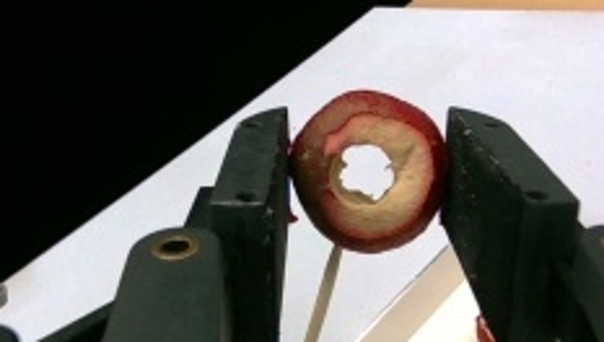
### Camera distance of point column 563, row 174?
0.302 m

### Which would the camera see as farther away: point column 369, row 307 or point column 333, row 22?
point column 333, row 22

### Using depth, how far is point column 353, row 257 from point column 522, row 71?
0.189 m

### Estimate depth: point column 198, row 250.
0.069 m

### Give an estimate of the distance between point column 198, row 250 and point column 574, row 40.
0.404 m

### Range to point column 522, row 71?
0.396 m

